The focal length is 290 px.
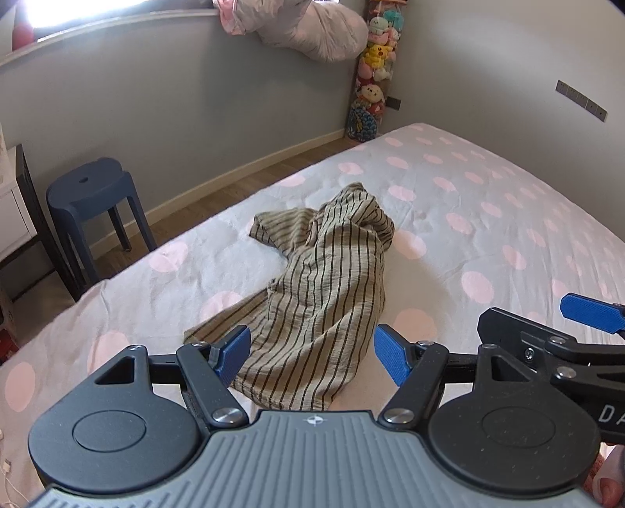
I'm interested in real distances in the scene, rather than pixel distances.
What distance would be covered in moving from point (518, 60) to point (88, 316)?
2382mm

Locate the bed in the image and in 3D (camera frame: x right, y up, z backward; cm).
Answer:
(507,218), at (50.5, 11.2, -64.5)

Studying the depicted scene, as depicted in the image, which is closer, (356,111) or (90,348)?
(90,348)

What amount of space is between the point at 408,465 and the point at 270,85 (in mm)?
1703

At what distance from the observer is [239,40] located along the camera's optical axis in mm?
1066

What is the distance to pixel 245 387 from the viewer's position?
306 millimetres

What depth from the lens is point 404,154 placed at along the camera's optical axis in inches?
33.15

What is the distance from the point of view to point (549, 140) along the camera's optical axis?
4.446 ft

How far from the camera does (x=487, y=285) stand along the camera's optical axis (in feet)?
1.508

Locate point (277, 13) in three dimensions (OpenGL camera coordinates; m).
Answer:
(-0.161, 1.014, -0.862)

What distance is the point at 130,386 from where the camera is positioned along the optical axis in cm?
6.2

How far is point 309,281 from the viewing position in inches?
15.57

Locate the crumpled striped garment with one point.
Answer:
[324, 290]

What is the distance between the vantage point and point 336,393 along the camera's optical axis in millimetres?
319

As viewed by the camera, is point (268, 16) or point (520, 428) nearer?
point (520, 428)

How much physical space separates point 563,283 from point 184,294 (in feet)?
2.560

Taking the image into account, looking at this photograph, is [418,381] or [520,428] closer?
[520,428]

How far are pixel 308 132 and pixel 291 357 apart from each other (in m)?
1.879

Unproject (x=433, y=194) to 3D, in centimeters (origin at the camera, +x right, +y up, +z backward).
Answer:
(28.6, 16.2, -66.0)
